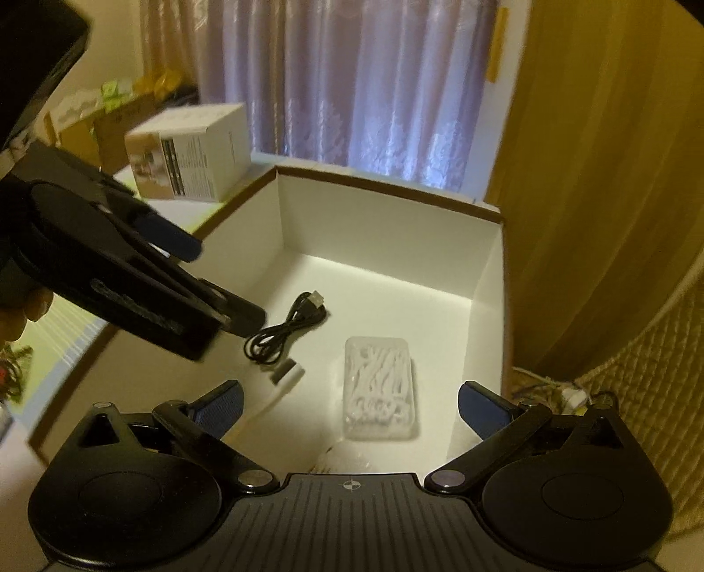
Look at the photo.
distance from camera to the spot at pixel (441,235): 32.4 cm
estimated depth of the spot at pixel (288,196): 35.1 cm
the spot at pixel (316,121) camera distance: 133.1 cm
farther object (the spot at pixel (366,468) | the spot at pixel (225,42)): the spot at pixel (225,42)
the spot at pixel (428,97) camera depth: 111.8 cm
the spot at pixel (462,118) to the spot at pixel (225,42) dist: 114.3 cm
